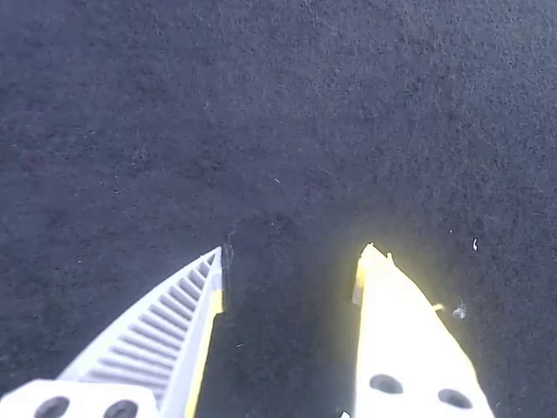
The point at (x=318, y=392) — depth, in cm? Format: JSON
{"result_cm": 18.4}
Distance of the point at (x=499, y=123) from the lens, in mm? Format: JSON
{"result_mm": 212}
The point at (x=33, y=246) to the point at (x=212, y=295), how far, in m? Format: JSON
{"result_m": 0.075}
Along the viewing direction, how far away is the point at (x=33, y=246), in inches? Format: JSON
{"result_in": 5.6}
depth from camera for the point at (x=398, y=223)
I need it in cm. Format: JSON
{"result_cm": 19.3}
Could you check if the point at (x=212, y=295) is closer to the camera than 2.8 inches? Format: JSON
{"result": false}
